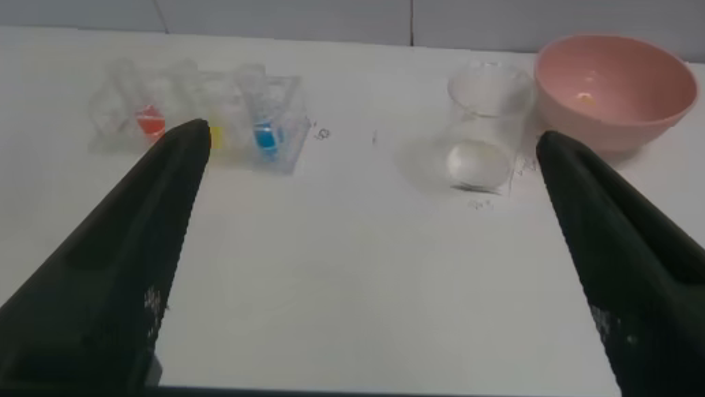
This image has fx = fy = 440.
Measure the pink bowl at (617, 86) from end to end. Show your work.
Actual size: about 14.6 cm
Opposite edges: (539, 94), (696, 94)
Size in pixels = 696 - 539 = 157 px
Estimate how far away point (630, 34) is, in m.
0.547
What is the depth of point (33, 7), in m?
0.746
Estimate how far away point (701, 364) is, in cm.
6.4
